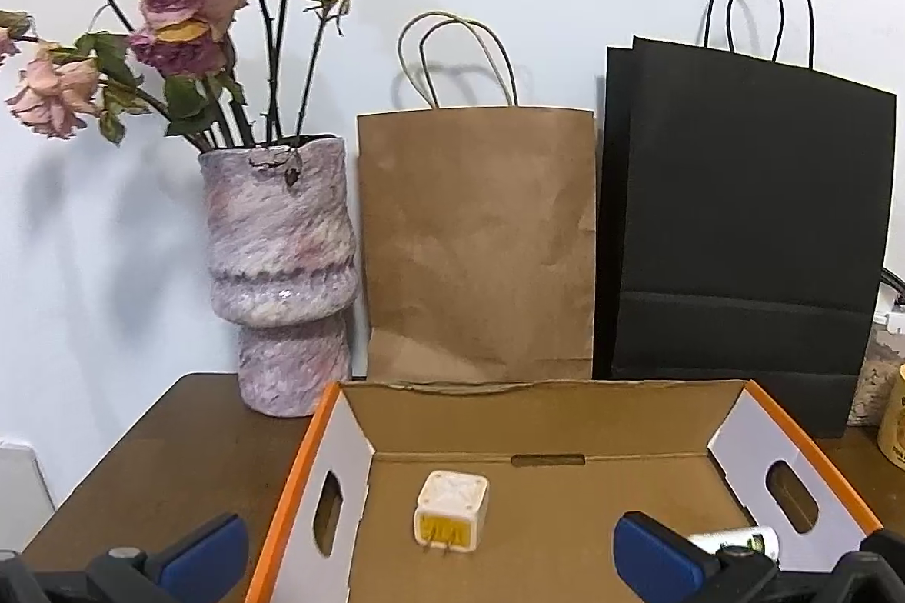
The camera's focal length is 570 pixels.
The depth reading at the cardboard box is 336 millimetres.
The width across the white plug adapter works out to 45 millimetres.
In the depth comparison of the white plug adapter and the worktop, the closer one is the white plug adapter.
